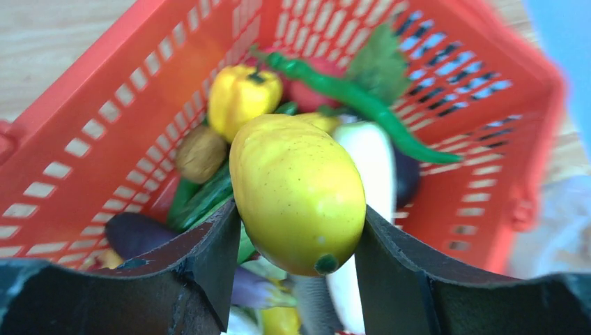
**Question:** Order the spot near (296, 188) and the spot at (103, 77) by distance to the camera: which is closest?
**Answer:** Between the spot at (103, 77) and the spot near (296, 188), the nearer to the camera turns out to be the spot near (296, 188).

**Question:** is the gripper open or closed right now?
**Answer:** partly open, around a yellow object

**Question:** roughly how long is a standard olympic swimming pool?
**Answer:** 50 metres

**Question:** Depth of the spot near (241, 98) from the viewer?
**Answer:** From the lens, the spot near (241, 98) is about 32.0cm away.

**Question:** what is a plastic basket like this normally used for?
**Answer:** it's used for holding and carrying things.

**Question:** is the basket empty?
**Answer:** no, it has things in it

**Question:** how far is the spot at (97, 35) from the green chilli near (362, 105) in real life
**Answer:** The green chilli near (362, 105) and the spot at (97, 35) are 37.6cm apart.

**Question:** How far does the red basket near (104, 105) lie from the point of view of this shot?
**Answer:** The estimated depth of the red basket near (104, 105) from the camera is 20.0cm.

